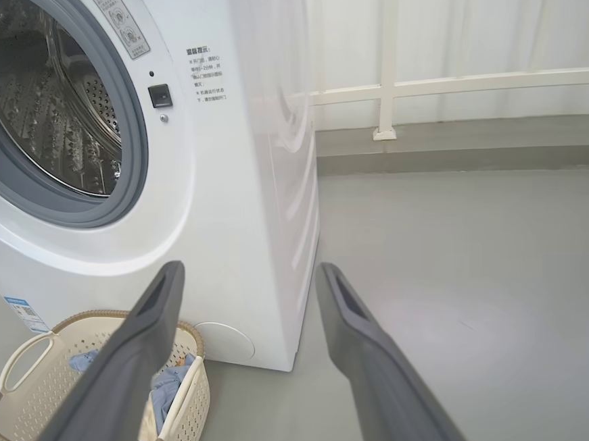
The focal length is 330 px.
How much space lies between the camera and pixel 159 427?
39.6 centimetres

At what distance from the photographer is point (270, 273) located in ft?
1.365

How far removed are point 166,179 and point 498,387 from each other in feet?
1.850

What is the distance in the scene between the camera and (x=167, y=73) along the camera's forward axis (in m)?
0.319

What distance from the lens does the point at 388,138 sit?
1223mm

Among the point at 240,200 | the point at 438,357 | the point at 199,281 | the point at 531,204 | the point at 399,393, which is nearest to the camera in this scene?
the point at 399,393

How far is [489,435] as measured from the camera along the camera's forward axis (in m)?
0.465

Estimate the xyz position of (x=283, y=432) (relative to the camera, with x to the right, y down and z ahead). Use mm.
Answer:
(-17, 317, 476)

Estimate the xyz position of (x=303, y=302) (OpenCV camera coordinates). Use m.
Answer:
(0.014, 0.154, 0.623)

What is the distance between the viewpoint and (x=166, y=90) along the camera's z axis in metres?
0.325

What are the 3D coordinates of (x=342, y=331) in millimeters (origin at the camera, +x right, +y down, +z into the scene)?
(12, 28, 84)

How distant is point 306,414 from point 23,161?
24.19 inches

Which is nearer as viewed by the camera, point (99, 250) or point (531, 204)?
point (99, 250)

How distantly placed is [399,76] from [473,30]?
224 mm

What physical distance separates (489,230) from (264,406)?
2.180 feet

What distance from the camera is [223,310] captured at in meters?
0.473

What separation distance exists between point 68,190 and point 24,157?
9.4cm

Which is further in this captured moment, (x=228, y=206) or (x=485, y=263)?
(x=485, y=263)

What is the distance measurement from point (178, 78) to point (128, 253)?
276 millimetres

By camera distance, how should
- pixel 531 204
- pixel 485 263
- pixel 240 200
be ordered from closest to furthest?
pixel 240 200
pixel 485 263
pixel 531 204

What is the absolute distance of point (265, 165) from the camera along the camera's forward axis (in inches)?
14.48

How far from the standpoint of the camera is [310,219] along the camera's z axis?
727 mm
